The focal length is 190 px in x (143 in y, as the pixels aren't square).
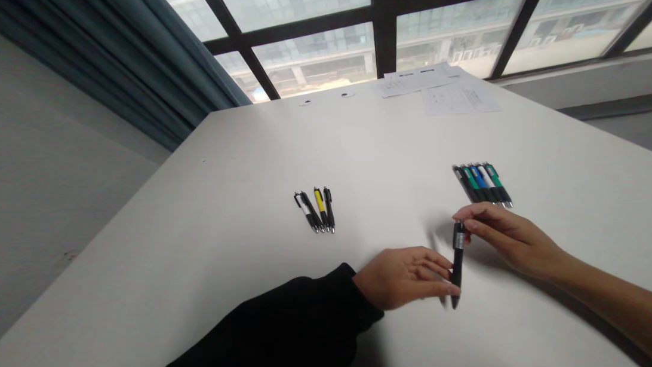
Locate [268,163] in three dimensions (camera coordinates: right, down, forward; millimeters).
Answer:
(-168, -80, 587)

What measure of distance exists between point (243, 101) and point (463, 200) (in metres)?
1.37

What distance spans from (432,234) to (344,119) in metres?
0.59

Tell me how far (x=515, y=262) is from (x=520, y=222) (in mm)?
60

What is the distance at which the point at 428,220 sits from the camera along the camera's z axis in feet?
1.04

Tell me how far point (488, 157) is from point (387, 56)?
116.0cm

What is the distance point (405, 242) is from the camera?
30.1cm

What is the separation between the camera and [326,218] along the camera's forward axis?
376 millimetres

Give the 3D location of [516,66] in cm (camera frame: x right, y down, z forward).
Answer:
(153.2, -125.4, 126.9)

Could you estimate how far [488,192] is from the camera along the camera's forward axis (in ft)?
1.03

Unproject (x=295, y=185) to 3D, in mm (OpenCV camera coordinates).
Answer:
(-69, 5, 468)

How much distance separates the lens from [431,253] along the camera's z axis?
9.38 inches

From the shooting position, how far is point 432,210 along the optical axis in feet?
1.08

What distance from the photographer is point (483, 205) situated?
21.5cm

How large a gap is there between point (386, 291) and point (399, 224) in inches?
5.69

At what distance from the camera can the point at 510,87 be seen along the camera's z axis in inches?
43.92

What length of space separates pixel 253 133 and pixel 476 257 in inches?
32.77

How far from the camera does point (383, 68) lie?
1123 millimetres
